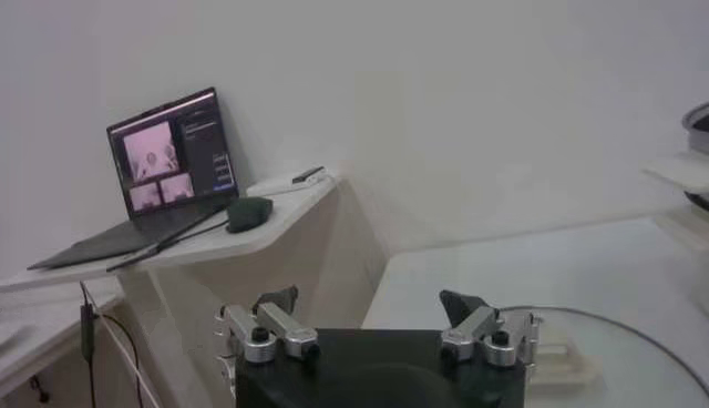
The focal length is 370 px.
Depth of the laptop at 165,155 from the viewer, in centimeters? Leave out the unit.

86.2

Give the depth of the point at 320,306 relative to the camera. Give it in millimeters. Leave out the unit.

919

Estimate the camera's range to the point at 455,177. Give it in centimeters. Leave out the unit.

71.4

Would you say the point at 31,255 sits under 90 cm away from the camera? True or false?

false

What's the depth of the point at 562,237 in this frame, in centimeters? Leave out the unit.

64.4

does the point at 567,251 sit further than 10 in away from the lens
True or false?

true

